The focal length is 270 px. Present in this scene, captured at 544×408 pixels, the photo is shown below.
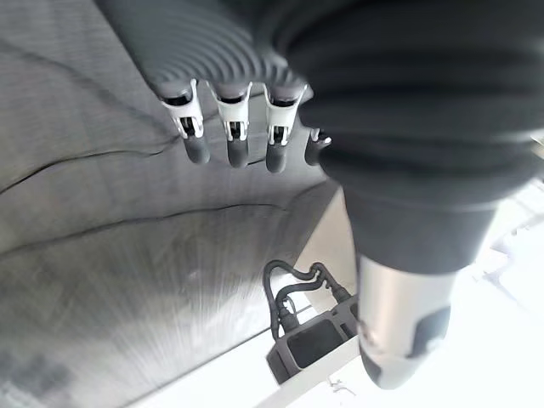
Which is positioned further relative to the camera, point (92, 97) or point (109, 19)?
point (92, 97)

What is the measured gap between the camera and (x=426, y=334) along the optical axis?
0.280 feet

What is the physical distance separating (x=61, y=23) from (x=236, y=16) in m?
0.649

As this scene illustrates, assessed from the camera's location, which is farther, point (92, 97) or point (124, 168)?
point (124, 168)

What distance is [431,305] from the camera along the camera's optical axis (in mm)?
79

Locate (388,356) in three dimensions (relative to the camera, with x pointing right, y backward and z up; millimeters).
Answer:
(38, -92, -47)

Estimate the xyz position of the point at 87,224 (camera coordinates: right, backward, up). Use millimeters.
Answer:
(-594, -837, -17)

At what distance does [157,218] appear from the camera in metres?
0.979

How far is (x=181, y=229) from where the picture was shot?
3.585 feet

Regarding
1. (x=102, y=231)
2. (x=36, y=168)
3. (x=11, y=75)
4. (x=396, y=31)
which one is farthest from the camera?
(x=102, y=231)

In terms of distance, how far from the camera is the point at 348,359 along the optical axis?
2.826 ft

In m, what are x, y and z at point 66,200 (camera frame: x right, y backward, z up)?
(-0.586, -0.742, 0.054)

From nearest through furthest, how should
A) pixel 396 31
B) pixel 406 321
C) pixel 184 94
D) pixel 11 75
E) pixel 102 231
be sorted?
pixel 396 31
pixel 406 321
pixel 184 94
pixel 11 75
pixel 102 231

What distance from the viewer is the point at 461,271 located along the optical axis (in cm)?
7.2

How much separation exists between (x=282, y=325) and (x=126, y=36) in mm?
1163

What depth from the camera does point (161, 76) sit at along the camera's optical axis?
0.082m

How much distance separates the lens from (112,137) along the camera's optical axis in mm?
682

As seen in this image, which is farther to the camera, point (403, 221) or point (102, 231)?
point (102, 231)

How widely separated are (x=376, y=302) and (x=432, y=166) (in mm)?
48

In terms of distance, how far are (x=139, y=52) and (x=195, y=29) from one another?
0.79 inches

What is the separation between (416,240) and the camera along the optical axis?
0.210 ft

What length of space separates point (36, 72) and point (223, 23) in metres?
0.684

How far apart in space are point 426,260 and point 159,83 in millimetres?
95
